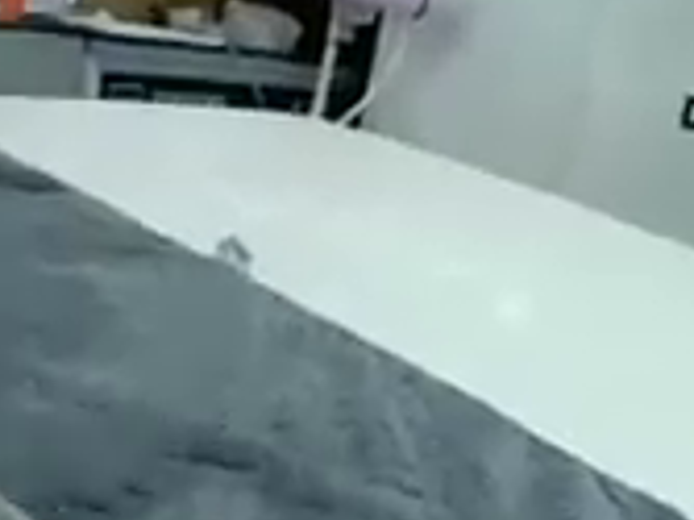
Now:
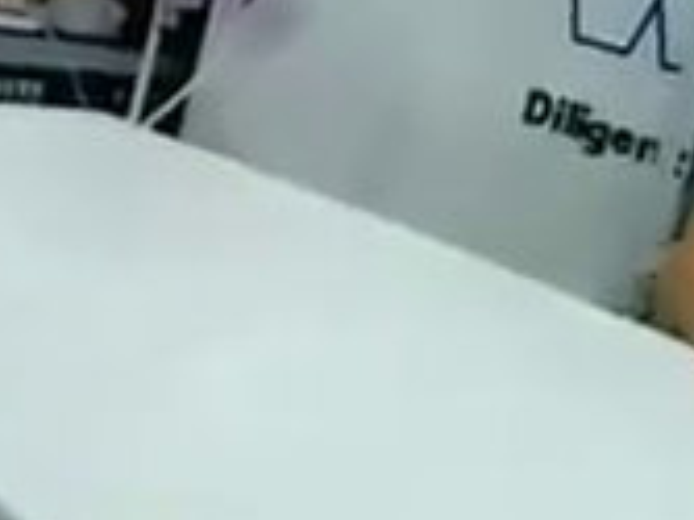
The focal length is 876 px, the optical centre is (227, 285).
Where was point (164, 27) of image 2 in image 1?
[340, 41]
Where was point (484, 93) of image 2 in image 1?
[644, 100]
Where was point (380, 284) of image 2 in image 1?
[602, 252]
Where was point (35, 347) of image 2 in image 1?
[376, 280]
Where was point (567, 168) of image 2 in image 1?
out of view
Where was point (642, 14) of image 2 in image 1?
out of view
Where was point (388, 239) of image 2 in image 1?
[596, 219]
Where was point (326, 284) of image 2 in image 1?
[562, 250]
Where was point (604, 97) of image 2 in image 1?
out of view
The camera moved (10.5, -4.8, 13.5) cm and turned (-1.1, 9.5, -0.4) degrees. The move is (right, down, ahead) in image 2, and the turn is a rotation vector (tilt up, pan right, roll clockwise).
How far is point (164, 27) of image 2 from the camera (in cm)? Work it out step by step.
Same point in image 1: (340, 41)
Lens distortion: too large to triangulate
Estimated depth ≈ 282.3 cm
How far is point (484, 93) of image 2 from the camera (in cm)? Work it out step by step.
Same point in image 1: (644, 100)
Lens distortion: too large to triangulate
Estimated depth ≈ 251.5 cm
